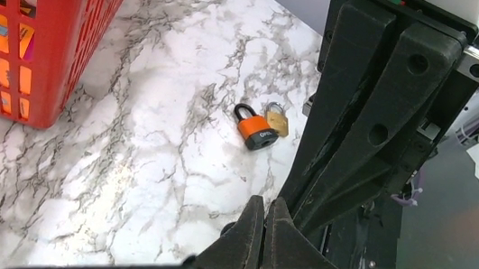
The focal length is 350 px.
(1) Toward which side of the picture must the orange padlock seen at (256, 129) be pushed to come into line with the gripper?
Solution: Right.
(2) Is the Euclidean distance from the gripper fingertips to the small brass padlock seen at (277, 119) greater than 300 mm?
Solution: Yes.
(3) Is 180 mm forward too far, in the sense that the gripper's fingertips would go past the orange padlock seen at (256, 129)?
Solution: No.
